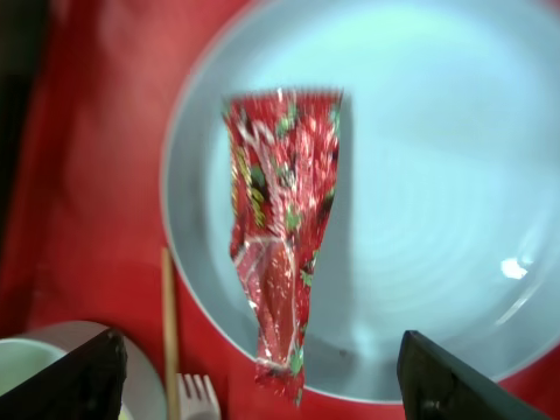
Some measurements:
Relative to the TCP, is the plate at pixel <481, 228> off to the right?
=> Yes
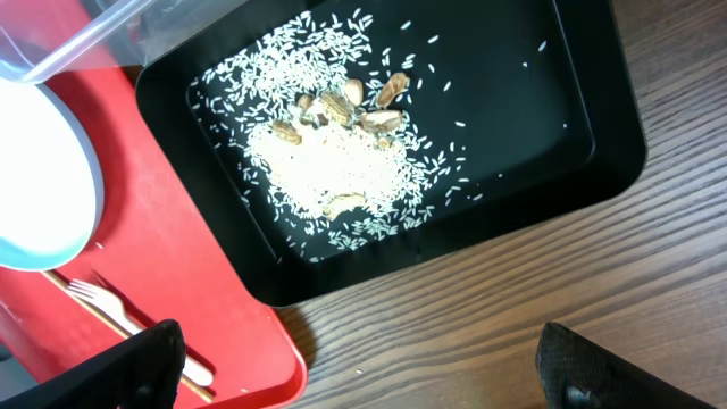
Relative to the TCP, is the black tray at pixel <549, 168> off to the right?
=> Yes
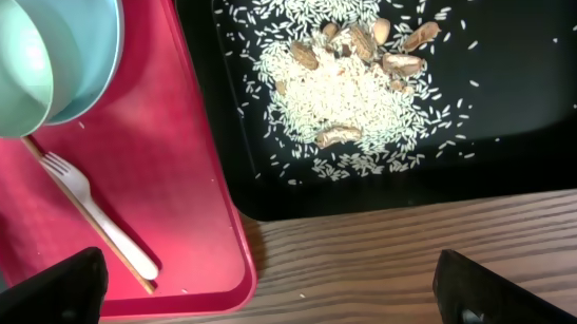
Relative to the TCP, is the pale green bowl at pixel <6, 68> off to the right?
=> No
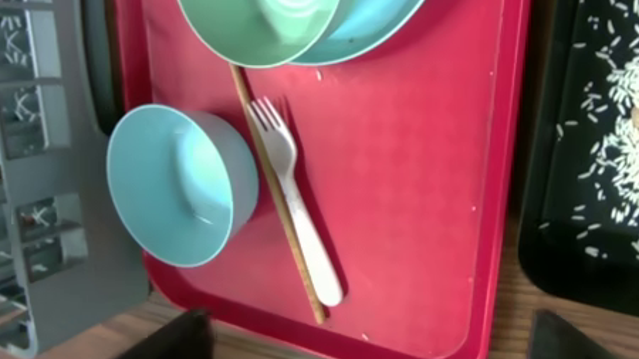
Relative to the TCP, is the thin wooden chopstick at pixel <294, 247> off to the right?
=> No
